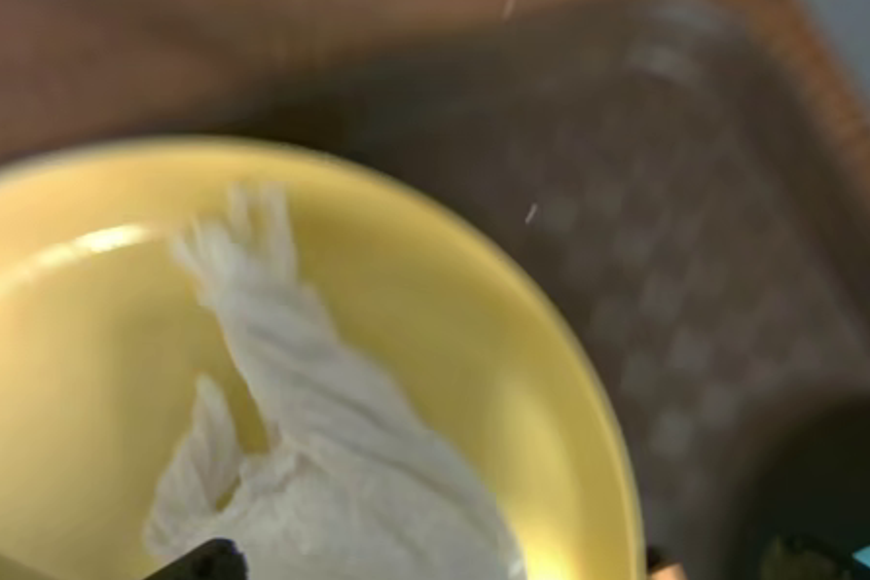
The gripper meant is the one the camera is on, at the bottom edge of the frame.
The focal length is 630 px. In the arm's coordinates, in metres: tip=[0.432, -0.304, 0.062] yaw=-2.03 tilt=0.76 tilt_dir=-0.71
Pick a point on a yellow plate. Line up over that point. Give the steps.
Yellow plate: at (49, 343)
Spot straight below the gripper: (441, 554)
Gap right in the image: about -0.089 m
Gap up in the image: about 0.044 m
Image right, in the arm's axes = (cos(yaw), sin(yaw)) = (cos(-2.03), sin(-2.03)) = (-0.443, -0.896)
Image up, in the arm's axes = (-sin(yaw), cos(yaw)) = (0.896, -0.443)
Move = gap right * image right + gap up * image up = -0.089 * (-0.443, -0.896) + 0.044 * (0.896, -0.443) = (0.079, 0.060) m
New position = tip + move = (0.432, -0.304) + (0.079, 0.060) = (0.511, -0.244) m
Distance to move = sqrt(0.079^2 + 0.060^2) = 0.099 m
Lined up already (within 0.02 m)? 0.099 >= 0.02, so no
